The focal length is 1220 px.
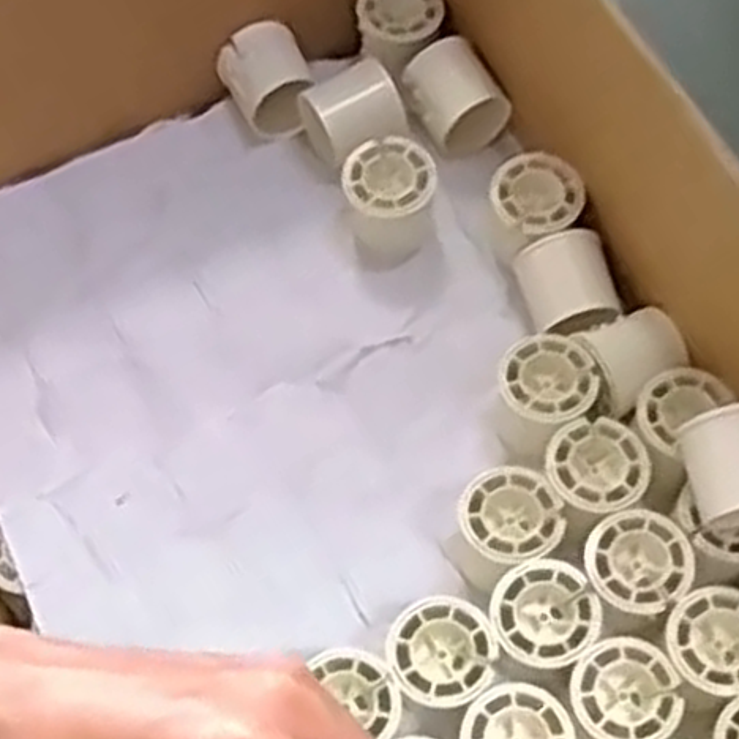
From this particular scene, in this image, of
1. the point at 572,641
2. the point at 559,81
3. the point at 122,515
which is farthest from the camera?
the point at 559,81

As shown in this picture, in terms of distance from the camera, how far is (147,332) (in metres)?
0.754

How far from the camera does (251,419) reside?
720 millimetres

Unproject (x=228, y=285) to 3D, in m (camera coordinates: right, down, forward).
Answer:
(-0.088, -0.052, 0.769)

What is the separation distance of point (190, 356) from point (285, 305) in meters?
0.066

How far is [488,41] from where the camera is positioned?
2.571 ft

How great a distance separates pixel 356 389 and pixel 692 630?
243 millimetres

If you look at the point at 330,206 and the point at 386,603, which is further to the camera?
the point at 330,206

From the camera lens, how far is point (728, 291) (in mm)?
676

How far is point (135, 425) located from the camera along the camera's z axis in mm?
716

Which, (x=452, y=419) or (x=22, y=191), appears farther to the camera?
(x=22, y=191)

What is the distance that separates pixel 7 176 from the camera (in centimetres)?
81.1

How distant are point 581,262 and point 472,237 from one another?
0.086 metres

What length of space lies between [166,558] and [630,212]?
13.15 inches

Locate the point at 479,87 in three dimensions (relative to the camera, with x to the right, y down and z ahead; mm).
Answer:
(69, -175, 773)

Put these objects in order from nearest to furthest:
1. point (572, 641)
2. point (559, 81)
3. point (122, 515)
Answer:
point (572, 641), point (122, 515), point (559, 81)

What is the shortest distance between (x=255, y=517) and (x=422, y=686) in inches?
5.90

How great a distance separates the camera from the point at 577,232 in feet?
2.363

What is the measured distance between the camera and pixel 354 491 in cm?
70.0

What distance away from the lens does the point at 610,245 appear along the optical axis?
0.727 meters

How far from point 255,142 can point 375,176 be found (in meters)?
0.120

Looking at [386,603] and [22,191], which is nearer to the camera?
[386,603]

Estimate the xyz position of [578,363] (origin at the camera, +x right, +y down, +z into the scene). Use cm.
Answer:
(11.7, -0.3, 67.9)
